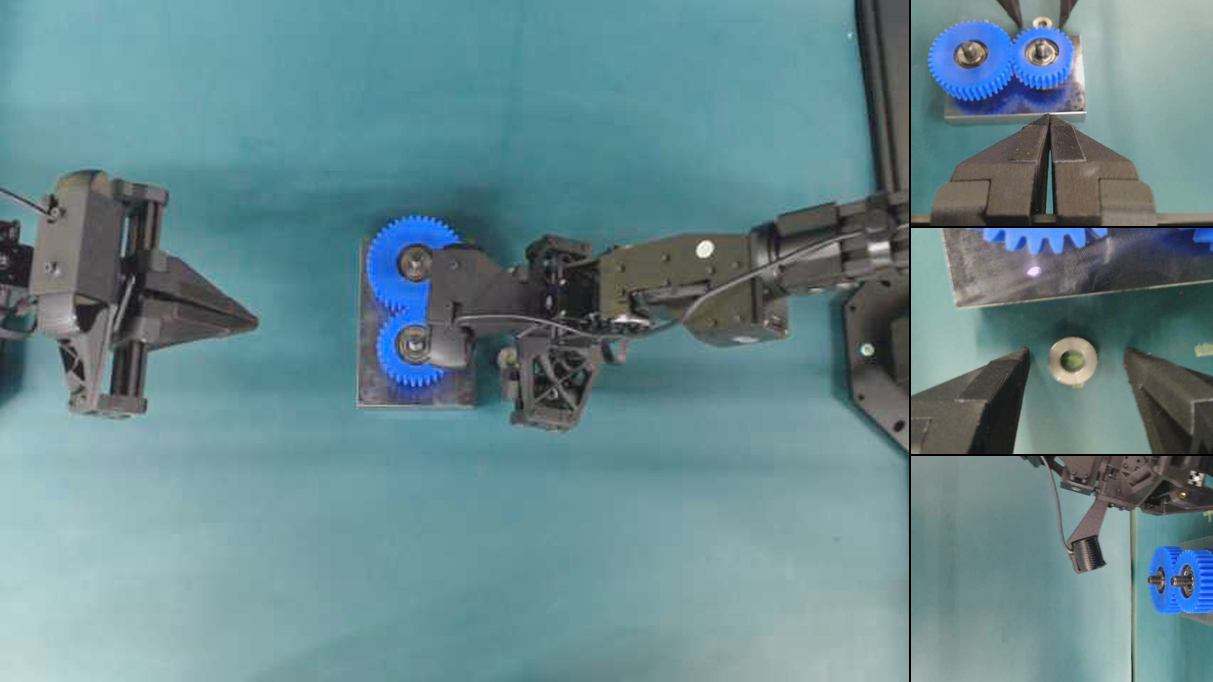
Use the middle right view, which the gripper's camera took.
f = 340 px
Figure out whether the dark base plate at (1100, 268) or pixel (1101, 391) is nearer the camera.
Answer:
The dark base plate at (1100, 268)
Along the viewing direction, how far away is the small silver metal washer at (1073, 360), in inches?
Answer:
Roughly 6.8 in
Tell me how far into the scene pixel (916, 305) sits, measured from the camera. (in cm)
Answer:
Roughly 16.8 cm
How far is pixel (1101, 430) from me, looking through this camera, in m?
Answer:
Roughly 0.184 m
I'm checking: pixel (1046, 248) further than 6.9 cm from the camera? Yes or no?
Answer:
Yes
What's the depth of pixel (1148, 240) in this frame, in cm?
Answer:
Roughly 13.6 cm
